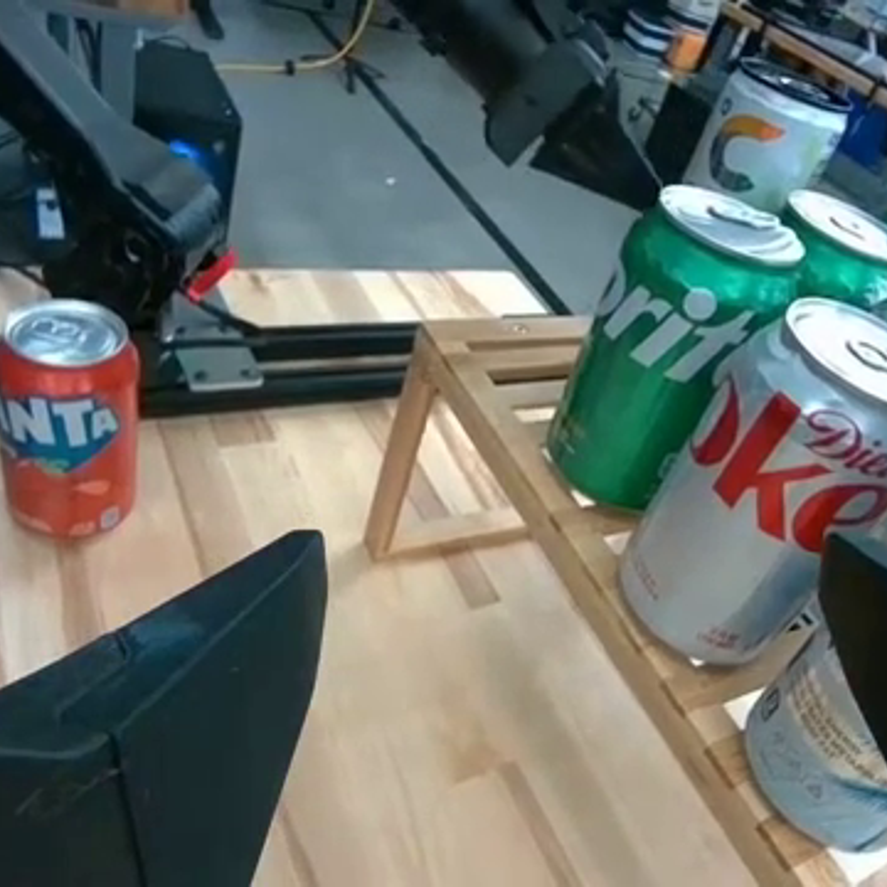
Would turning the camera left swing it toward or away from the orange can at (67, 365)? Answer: toward
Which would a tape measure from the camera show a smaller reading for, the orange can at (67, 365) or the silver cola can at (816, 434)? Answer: the silver cola can
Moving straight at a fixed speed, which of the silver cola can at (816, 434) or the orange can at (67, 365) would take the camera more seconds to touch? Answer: the orange can
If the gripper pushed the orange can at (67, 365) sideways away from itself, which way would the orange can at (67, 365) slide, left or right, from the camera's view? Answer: left
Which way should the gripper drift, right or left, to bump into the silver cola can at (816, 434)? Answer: right
